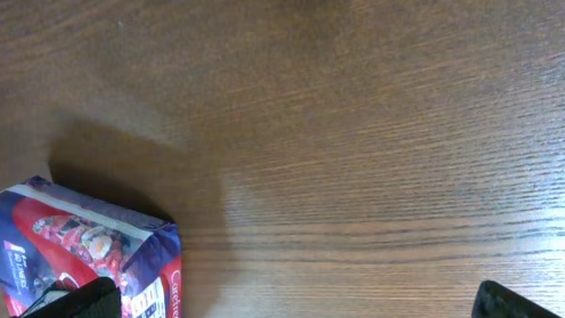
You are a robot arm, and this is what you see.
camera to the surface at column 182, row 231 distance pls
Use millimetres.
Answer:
about 261 millimetres
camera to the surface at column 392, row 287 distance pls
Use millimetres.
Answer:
about 215 millimetres
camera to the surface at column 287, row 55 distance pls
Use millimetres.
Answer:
about 181 millimetres
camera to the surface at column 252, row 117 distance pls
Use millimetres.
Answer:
about 203 millimetres
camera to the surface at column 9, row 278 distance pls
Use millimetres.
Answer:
about 258 millimetres
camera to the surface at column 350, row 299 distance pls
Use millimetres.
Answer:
about 231 millimetres
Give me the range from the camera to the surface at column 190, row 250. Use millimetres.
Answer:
about 266 millimetres
